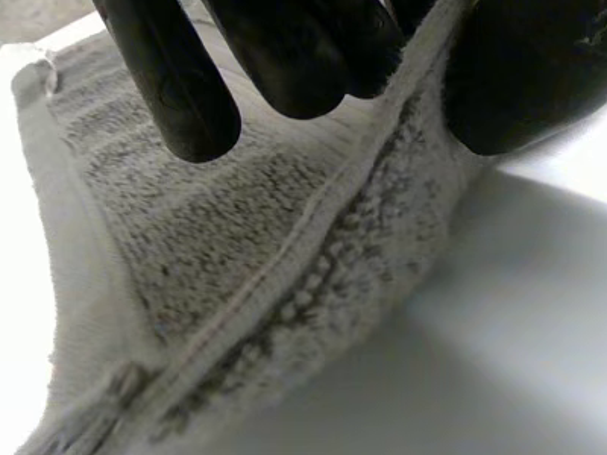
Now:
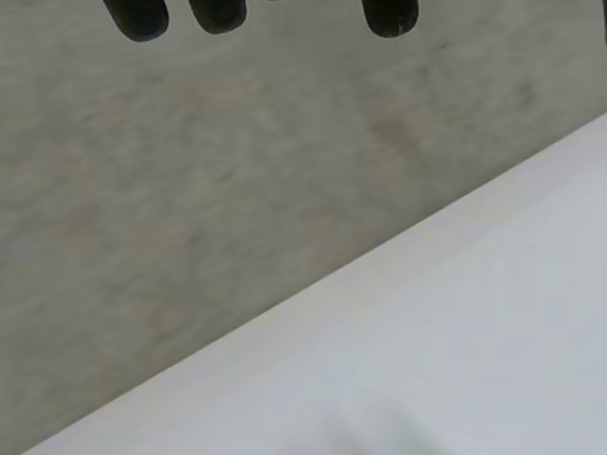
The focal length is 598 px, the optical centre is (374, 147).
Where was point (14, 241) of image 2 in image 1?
out of view
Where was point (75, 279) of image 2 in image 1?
out of view
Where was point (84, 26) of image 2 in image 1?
out of view
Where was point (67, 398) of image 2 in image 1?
out of view
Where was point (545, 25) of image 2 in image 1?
out of view
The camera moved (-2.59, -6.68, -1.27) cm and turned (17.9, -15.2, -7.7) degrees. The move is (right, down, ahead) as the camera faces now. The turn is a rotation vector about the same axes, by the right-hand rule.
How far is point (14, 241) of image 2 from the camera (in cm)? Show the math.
Same point in image 1: out of view, so can't triangulate
Depth ≈ 54.4 cm
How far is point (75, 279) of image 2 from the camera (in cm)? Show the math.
Same point in image 1: out of view, so can't triangulate
Depth ≈ 55.8 cm
